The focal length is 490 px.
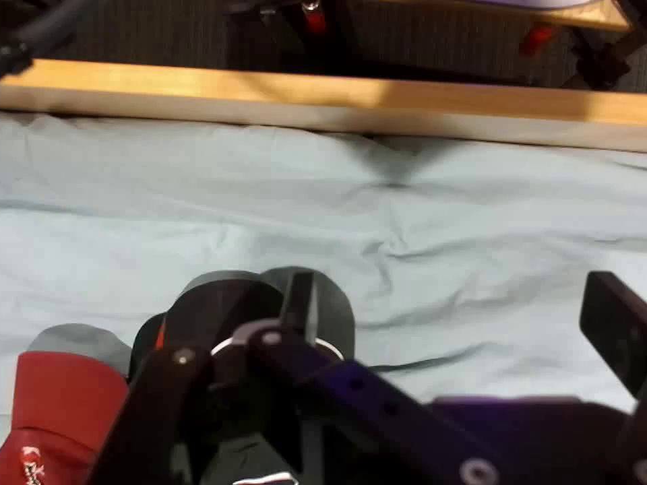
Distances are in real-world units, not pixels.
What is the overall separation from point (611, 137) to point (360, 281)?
25.3 cm

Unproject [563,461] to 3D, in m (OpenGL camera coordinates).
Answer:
(0.040, -0.036, -0.079)

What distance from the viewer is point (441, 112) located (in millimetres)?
375

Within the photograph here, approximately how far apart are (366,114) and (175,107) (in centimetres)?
16.5

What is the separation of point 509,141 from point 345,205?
0.539 feet

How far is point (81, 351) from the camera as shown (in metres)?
0.542

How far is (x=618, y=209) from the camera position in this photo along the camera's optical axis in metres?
0.440

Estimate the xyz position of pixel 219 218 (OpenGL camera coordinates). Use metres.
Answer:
(-0.101, 0.023, -0.493)

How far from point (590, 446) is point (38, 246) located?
56.7cm

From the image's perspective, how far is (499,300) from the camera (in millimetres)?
466

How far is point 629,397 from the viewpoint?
1.505ft

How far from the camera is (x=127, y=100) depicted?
432 mm

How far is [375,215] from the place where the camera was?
0.468 meters

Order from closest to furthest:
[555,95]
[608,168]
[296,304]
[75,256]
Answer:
[296,304] → [555,95] → [608,168] → [75,256]

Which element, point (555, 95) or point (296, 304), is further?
point (555, 95)

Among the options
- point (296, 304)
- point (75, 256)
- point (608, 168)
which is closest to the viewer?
point (296, 304)

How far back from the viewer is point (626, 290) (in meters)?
0.137

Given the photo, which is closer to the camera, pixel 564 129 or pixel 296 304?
pixel 296 304

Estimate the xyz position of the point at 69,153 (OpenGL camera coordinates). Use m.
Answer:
(-0.246, 0.086, -0.502)

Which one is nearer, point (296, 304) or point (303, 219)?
point (296, 304)

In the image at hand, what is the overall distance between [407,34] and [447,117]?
729mm

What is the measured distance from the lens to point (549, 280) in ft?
1.501

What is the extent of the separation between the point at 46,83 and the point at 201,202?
0.513ft
